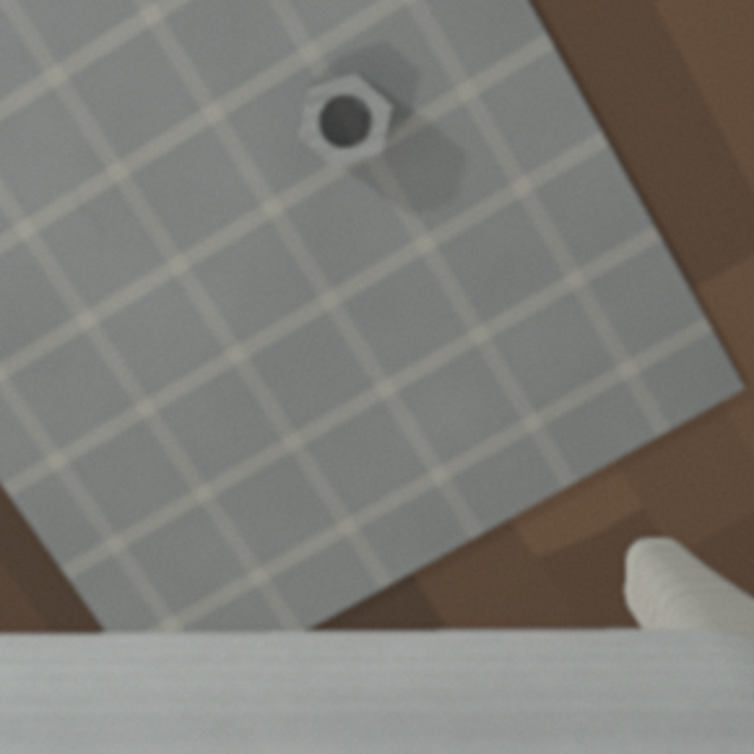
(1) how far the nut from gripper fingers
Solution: Roughly 0.246 m
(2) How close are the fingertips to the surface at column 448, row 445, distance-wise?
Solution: Roughly 0.278 m
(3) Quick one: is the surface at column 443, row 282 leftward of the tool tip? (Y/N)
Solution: N
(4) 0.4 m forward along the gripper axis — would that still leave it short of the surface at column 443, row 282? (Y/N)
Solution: N
